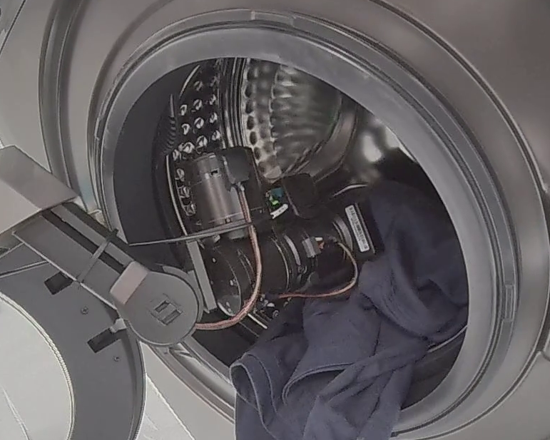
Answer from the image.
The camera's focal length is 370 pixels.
pixel (509, 345) depth estimate: 16.5 cm
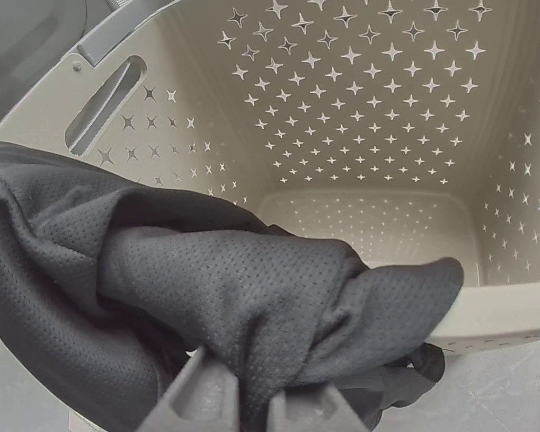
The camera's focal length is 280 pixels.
pixel (477, 0) depth estimate: 15.2 cm
